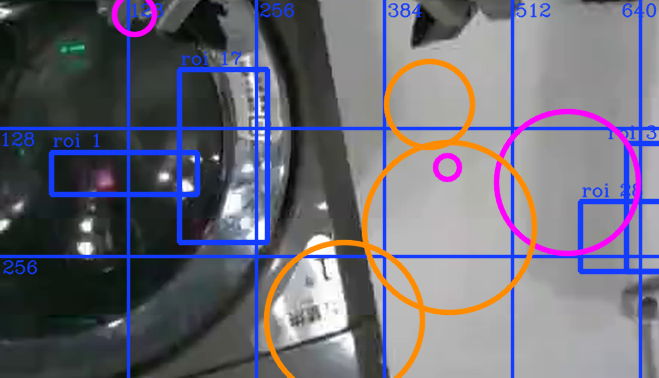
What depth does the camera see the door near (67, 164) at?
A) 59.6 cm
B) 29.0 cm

A

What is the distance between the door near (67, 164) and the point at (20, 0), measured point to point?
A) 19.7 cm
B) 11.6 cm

A

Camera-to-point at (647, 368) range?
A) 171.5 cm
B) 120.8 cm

A

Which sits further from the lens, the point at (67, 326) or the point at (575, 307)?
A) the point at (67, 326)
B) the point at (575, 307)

B

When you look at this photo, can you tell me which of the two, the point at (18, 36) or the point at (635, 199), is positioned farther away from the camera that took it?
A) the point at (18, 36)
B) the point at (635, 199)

B

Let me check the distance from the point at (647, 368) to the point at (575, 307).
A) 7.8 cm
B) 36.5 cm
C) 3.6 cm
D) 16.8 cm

B

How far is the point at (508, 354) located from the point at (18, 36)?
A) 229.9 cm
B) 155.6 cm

B

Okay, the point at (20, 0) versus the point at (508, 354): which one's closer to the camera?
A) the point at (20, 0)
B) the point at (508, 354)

A

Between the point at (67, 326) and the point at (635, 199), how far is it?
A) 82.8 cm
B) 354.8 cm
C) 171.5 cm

C

